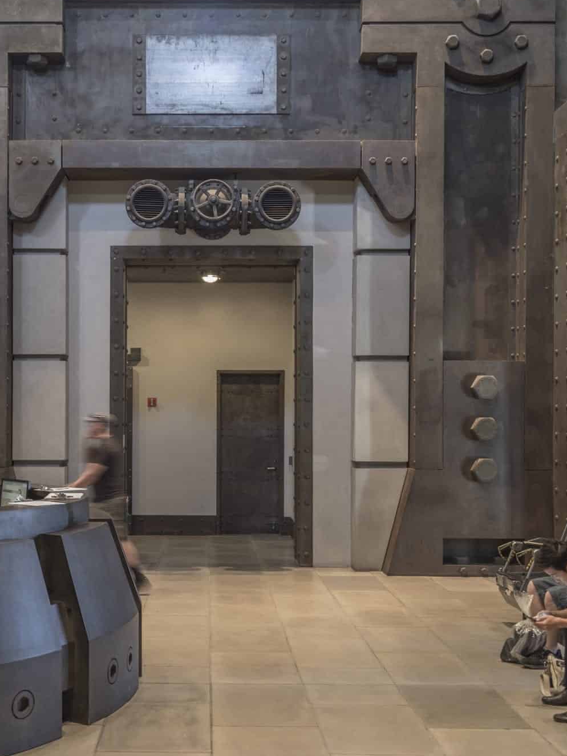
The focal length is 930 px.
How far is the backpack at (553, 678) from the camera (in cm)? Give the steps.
Edges: (553, 655), (548, 697)
True size ≈ 27.1 cm
Size in the image = √((553 - 548)² + (697 - 655)²) = 42 px
Distance = focal length · true size / size in the image = 930 · 27.1 / 42 = 600.1 cm
